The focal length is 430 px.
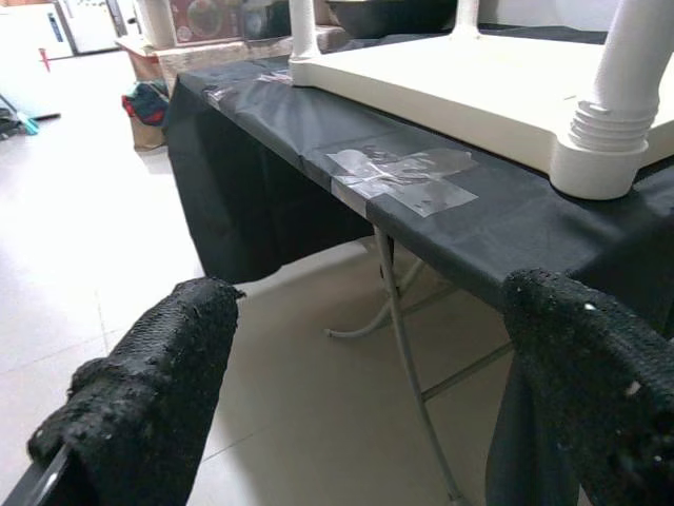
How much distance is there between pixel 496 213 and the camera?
0.30 meters

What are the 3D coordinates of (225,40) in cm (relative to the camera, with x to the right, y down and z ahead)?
(-31.5, -57.5, 113.8)

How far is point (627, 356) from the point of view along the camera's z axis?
6.5 centimetres

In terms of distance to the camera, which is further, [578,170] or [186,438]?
[578,170]

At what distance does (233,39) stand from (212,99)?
0.60 meters

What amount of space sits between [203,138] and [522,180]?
0.69m

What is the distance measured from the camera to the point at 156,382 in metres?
0.06

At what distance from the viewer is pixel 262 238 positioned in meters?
1.04

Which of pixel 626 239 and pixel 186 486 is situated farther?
pixel 626 239

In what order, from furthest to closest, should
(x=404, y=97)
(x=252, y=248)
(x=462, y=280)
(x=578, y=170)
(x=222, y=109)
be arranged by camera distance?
(x=252, y=248) → (x=222, y=109) → (x=404, y=97) → (x=578, y=170) → (x=462, y=280)

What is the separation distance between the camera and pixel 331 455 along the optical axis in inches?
33.45

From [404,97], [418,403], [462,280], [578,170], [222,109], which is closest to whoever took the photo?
[462,280]

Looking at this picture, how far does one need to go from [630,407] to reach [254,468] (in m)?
0.90

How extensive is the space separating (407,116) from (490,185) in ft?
0.63

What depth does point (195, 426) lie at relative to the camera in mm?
74

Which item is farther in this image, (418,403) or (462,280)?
(418,403)

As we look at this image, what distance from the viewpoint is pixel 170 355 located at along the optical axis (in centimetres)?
6.8

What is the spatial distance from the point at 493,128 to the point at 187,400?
0.38 meters

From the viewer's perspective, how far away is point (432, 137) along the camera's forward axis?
0.44 metres

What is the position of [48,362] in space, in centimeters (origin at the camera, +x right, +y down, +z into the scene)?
(-75.3, 27.1, 108.6)

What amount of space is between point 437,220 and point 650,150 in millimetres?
179

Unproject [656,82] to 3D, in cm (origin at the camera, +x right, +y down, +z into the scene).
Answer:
(20.1, -11.2, 27.6)

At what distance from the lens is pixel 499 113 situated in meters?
0.37
